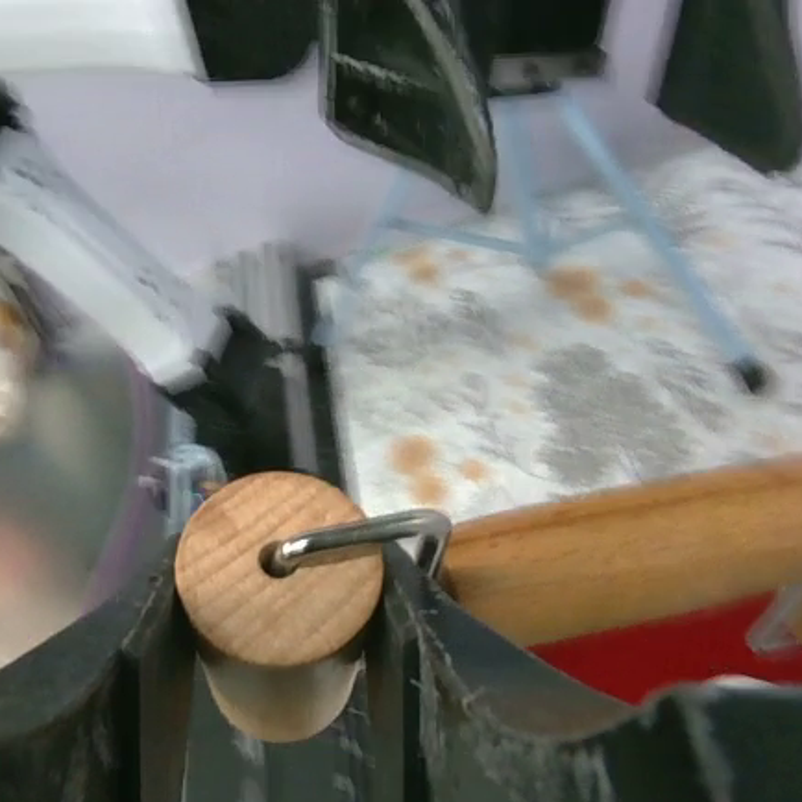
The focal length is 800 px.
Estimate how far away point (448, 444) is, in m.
0.653
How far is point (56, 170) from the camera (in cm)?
52.9
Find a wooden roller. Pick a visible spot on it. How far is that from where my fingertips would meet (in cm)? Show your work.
Where the fingertips would meet: pixel (282, 551), depth ~ 14.9 cm
Wooden roller: pixel (614, 558), depth ~ 14.5 cm
Forward = object depth - fingertip depth = 14.5 - 14.9 = -0.4 cm
Right of the fingertips ~ 6.0 cm
Down from the fingertips ~ 0.1 cm
Total distance = sqrt(forward**2 + right**2 + down**2) = sqrt((-0.4)**2 + 6.0**2 + 0.1**2) = 6.0 cm
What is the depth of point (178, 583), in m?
0.118
